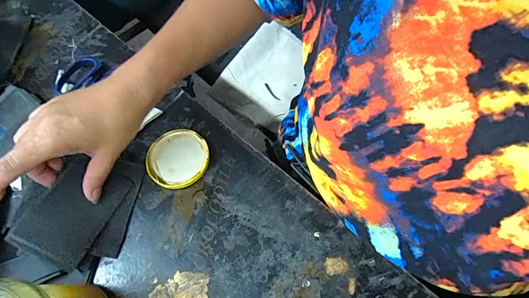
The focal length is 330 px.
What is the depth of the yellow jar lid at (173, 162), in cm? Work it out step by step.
Edges: (145, 159), (210, 158)
Actual size ~ 7.6 cm
Apparent size = sqrt((210 - 145)**2 + (159 - 158)**2) = 65 px
Depth = focal length * actual size / apparent size = 330 * 7.6 / 65 = 38.6 cm
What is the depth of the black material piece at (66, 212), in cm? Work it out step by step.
Edges: (85, 156), (48, 261)
Actual size ~ 11.6 cm
Apparent size = sqrt((85 - 48)**2 + (261 - 156)**2) = 111 px
Depth = focal length * actual size / apparent size = 330 * 11.6 / 111 = 34.5 cm
